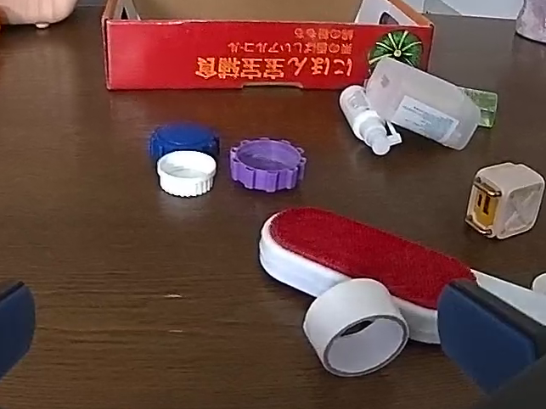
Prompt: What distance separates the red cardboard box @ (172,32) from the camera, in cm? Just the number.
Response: 59.0

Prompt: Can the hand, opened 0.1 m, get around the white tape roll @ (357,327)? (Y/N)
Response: Y

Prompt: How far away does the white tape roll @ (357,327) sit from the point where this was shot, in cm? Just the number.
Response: 28.2

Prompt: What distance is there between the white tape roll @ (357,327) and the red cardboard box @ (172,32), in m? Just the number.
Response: 0.377

